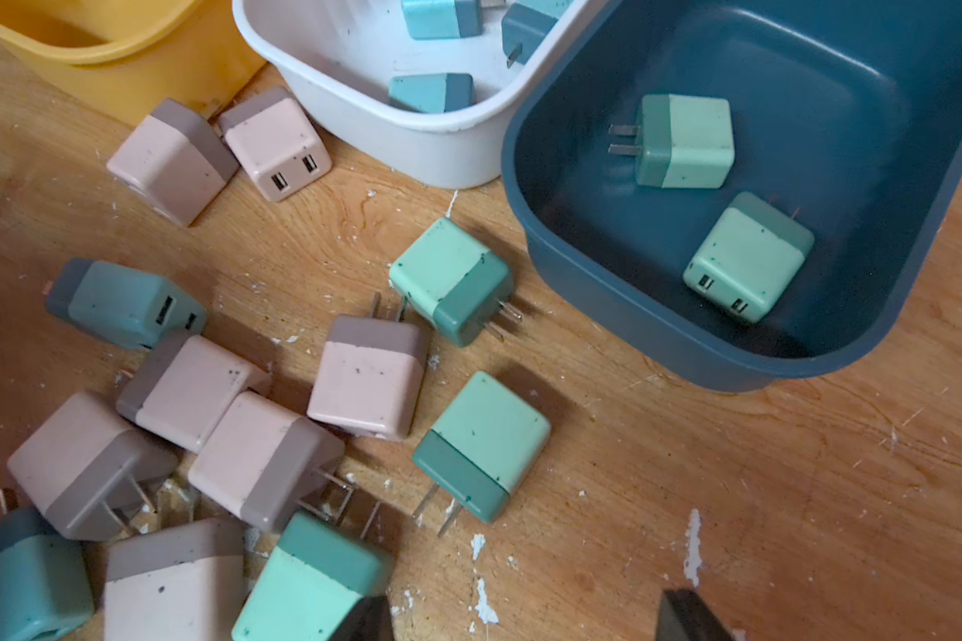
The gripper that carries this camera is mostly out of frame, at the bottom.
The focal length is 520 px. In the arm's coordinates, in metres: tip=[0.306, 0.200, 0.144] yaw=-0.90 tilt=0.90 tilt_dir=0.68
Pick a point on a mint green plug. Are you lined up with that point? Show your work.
Mint green plug: at (754, 249)
Going straight down, the gripper lands at: (529, 601)
Error right in the image ≈ 0.103 m
Error up in the image ≈ 0.136 m
Image right, in the arm's axes = (cos(yaw), sin(yaw)) = (cos(-0.90), sin(-0.90)) = (0.622, -0.783)
Image up, in the arm's axes = (-sin(yaw), cos(yaw)) = (0.783, 0.622)
Move = error right · image right + error up · image up = 0.103 · (0.622, -0.783) + 0.136 · (0.783, 0.622) = (0.171, 0.004) m
Goal = tip + move = (0.306, 0.200) + (0.171, 0.004) = (0.477, 0.204) m
Distance to move = √(0.171² + 0.004²) = 0.171 m
Lined up (within 0.02 m)? 0.171 ≥ 0.02, so no
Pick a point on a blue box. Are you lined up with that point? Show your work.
Blue box: at (796, 11)
Going straight down, the gripper lands at: (529, 601)
Error right in the image ≈ 0.159 m
Error up in the image ≈ 0.298 m
Image right, in the arm's axes = (cos(yaw), sin(yaw)) = (cos(-0.90), sin(-0.90)) = (0.622, -0.783)
Image up, in the arm's axes = (-sin(yaw), cos(yaw)) = (0.783, 0.622)
Move = error right · image right + error up · image up = 0.159 · (0.622, -0.783) + 0.298 · (0.783, 0.622) = (0.332, 0.061) m
Goal = tip + move = (0.306, 0.200) + (0.332, 0.061) = (0.638, 0.261) m
Distance to move = √(0.332² + 0.061²) = 0.338 m
Lined up (within 0.02 m)? 0.338 ≥ 0.02, so no
